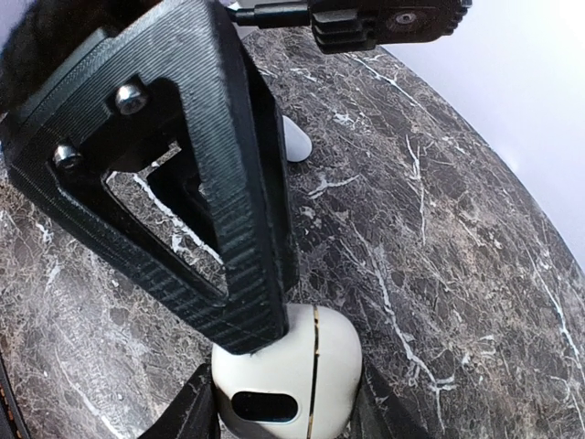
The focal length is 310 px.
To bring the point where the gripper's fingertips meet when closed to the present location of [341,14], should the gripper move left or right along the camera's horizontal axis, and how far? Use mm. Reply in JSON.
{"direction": "right", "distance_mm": 17}

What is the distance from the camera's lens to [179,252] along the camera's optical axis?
265 millimetres

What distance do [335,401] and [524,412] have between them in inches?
13.52

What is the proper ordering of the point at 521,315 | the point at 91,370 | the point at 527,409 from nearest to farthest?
the point at 91,370
the point at 527,409
the point at 521,315

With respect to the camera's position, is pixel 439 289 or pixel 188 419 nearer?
pixel 188 419

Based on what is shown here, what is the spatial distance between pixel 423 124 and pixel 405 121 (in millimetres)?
34

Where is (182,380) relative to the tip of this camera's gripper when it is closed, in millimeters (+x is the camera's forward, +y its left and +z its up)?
(120, 79, -72)

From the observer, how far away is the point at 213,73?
54 millimetres

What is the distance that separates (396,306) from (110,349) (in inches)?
10.07

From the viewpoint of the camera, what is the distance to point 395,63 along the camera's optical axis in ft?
1.681

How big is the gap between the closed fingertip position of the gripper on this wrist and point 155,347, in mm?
172

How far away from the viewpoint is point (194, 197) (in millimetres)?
123

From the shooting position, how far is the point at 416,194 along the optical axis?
1.153 feet

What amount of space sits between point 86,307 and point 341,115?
0.368 metres

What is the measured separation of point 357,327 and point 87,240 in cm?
24.3

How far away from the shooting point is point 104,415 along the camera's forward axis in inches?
7.27

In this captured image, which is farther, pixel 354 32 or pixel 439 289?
pixel 439 289

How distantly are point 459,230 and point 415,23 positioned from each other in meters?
0.313

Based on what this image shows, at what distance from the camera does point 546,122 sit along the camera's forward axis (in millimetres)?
367

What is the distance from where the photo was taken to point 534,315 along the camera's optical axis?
0.977ft

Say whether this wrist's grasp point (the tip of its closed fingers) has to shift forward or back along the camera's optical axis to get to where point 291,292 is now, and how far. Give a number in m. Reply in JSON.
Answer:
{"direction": "forward", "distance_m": 0.174}

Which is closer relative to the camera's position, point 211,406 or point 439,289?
point 211,406

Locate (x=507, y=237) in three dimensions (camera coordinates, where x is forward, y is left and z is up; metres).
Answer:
(0.351, -0.303, -0.023)

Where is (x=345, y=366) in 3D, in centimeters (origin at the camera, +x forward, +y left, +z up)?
(7.7, -1.7, -3.9)

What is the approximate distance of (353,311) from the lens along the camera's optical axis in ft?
0.878

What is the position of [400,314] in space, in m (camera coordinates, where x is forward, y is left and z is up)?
(0.274, -0.110, -0.088)

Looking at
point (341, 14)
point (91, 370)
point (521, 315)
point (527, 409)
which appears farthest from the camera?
point (521, 315)
